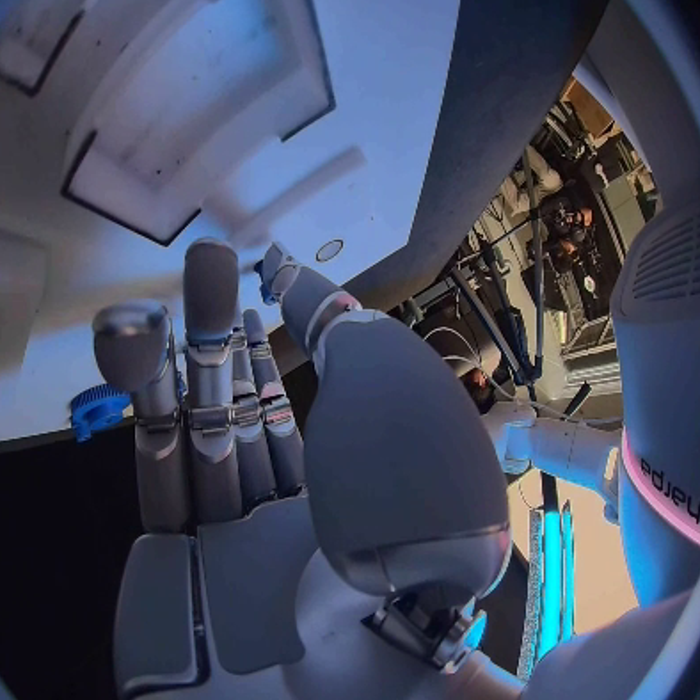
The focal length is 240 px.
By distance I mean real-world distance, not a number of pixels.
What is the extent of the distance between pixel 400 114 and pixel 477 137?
0.308 feet

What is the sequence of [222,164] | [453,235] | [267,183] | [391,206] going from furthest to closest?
[453,235] > [391,206] > [267,183] > [222,164]

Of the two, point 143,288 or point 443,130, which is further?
point 443,130

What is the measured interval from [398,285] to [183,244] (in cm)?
39.0

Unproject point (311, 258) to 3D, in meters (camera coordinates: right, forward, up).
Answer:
(-0.026, 0.163, 0.052)

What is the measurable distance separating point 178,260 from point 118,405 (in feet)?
0.485

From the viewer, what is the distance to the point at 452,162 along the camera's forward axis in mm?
158

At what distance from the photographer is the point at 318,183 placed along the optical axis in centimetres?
10.5

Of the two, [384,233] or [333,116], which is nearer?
[333,116]

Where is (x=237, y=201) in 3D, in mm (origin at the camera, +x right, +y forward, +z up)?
(-48, 89, 53)

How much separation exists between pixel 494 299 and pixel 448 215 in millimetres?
581

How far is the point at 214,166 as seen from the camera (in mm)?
58

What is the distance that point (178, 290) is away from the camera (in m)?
0.112

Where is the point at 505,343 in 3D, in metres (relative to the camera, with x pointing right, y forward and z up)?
(0.428, 0.585, 0.015)

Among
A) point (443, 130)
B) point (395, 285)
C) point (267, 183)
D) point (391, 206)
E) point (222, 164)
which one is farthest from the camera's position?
point (395, 285)

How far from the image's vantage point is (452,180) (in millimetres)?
184

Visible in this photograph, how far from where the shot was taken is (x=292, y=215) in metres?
0.113

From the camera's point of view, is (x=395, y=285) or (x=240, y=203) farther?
(x=395, y=285)

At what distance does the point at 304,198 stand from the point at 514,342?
2.337 feet

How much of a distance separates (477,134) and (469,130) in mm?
13

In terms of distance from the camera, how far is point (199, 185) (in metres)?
0.059

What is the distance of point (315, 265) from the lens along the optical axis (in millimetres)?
176

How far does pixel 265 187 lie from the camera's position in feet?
0.300
